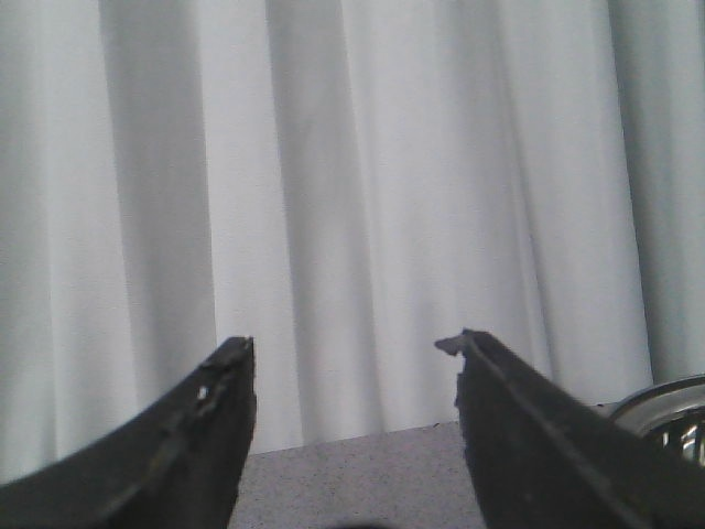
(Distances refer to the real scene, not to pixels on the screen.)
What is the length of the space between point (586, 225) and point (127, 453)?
62.9 centimetres

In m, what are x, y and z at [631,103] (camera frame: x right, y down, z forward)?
(0.333, -0.167, 0.655)

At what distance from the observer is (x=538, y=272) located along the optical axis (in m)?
0.636

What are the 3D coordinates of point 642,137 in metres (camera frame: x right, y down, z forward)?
(0.346, -0.126, 0.655)

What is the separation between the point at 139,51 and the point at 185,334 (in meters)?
0.315

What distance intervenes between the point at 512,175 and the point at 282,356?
0.334 m

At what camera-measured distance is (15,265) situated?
61.4cm

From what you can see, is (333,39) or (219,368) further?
(333,39)

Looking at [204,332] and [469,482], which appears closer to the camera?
[469,482]

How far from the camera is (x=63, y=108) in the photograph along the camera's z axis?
574mm

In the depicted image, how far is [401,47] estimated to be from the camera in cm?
60.3

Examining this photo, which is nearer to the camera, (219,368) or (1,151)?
(219,368)

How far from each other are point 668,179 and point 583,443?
671mm

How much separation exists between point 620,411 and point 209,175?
0.455 m

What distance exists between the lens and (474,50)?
604 millimetres

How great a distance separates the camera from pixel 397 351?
0.632 m

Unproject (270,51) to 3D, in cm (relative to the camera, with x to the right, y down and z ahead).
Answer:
(-8.9, -20.5, 58.5)

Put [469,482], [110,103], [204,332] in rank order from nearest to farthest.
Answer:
[469,482] < [110,103] < [204,332]

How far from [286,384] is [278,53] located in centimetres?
36.7

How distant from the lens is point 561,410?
0.080m

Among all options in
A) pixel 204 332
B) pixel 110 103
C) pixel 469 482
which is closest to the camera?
pixel 469 482

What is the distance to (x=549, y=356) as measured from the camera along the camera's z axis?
636mm

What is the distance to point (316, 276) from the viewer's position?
626 mm
